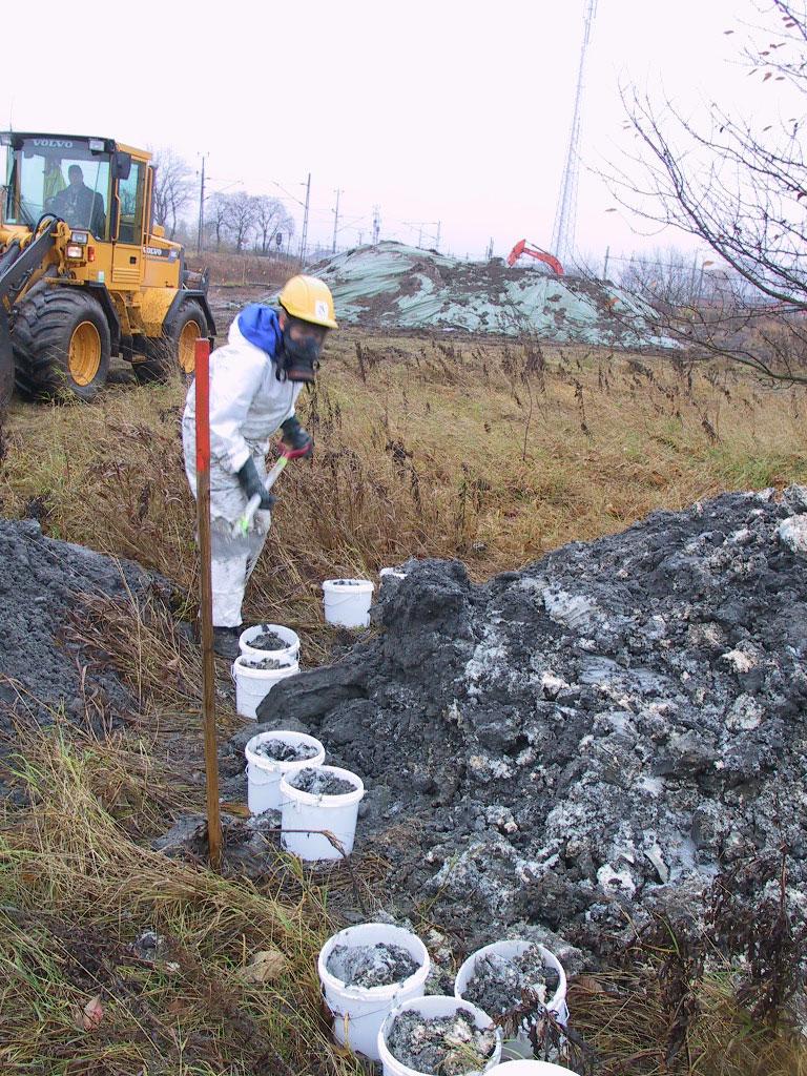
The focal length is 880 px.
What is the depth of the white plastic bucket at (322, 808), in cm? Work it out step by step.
Opposite edges: (322, 765), (322, 861)
Actual size ≈ 31.3 cm
Size in pixels = 861 - 765 = 96 px
Distance from the camera = focal length * actual size / size in pixels = 880 * 31.3 / 96 = 286.9 cm
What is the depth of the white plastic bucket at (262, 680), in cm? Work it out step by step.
Opposite edges: (231, 671), (299, 671)
Actual size ≈ 30.2 cm
Size in pixels = 299 - 231 = 68 px
Distance from the camera = focal length * actual size / size in pixels = 880 * 30.2 / 68 = 390.8 cm
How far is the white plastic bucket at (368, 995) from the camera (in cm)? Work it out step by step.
Opposite edges: (375, 922), (375, 1062)
Actual size ≈ 34.4 cm
Size in pixels = 1062 - 922 = 140 px
Distance from the camera = focal length * actual size / size in pixels = 880 * 34.4 / 140 = 216.2 cm
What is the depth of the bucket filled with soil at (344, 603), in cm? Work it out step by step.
Opposite edges: (323, 603), (372, 603)
Actual size ≈ 27.2 cm
Size in pixels = 372 - 323 = 49 px
Distance from the camera = focal length * actual size / size in pixels = 880 * 27.2 / 49 = 488.5 cm
